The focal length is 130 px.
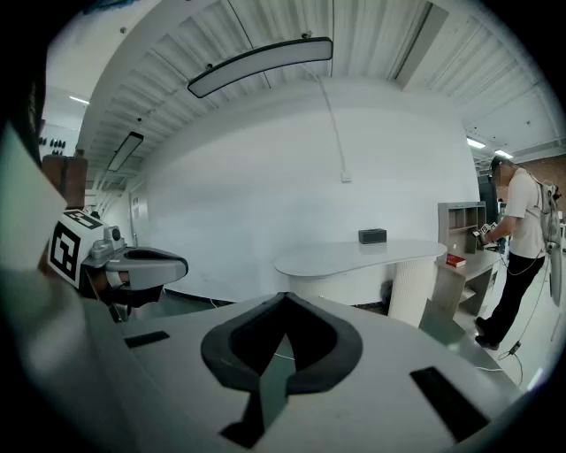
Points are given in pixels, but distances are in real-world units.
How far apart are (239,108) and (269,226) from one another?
5.692ft

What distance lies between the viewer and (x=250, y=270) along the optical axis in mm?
1666

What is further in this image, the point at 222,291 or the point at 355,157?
the point at 222,291

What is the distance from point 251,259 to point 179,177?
6.243ft

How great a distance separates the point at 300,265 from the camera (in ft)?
2.876

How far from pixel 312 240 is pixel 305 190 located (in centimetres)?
53.8

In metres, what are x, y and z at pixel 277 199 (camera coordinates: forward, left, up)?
(1.480, 0.066, 0.279)

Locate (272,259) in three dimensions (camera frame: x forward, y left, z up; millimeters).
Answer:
(1565, 124, -424)

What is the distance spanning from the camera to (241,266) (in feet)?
5.573

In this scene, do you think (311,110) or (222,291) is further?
(222,291)

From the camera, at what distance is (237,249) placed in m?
1.689

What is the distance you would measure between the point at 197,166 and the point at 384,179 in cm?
247.8

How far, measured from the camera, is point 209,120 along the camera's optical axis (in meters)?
1.650

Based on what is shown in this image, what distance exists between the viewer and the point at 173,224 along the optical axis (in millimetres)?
2034

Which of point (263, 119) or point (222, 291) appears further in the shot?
point (222, 291)

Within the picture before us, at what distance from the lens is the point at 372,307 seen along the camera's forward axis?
4.108ft

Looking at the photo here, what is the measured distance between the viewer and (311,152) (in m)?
1.327

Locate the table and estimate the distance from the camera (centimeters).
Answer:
[353, 258], 84.3 centimeters
